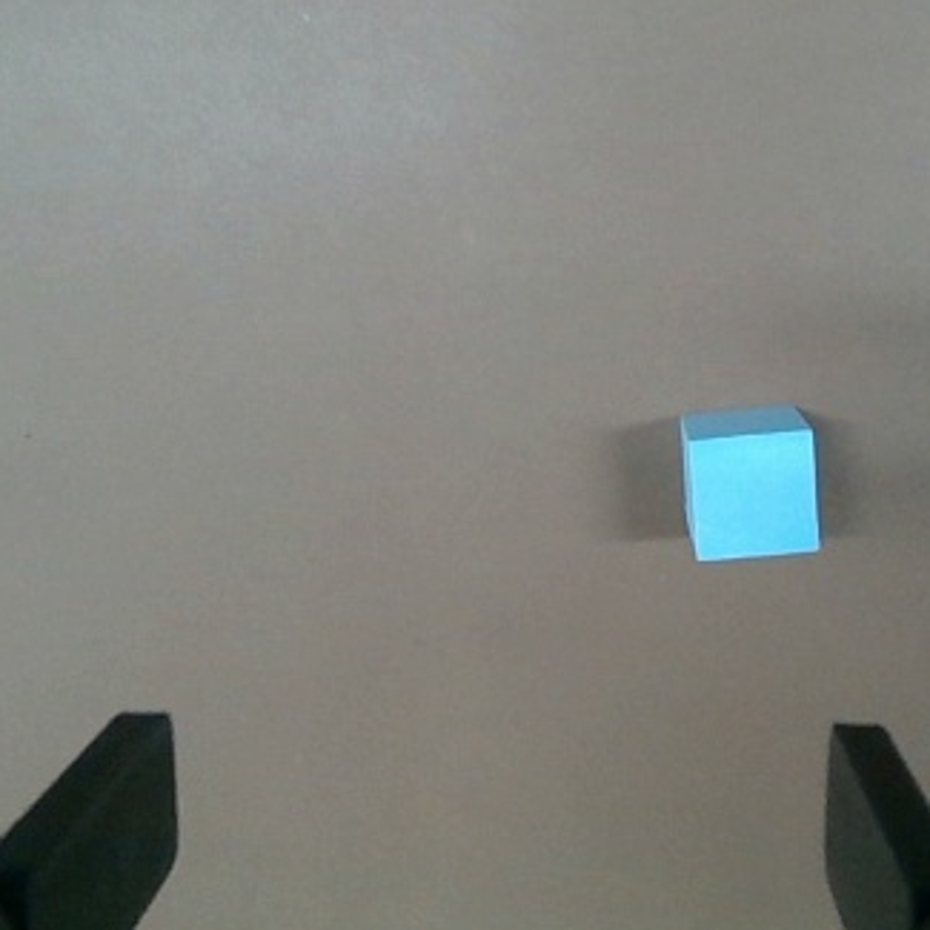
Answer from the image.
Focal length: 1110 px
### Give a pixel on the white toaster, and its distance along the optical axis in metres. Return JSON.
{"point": null, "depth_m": null}

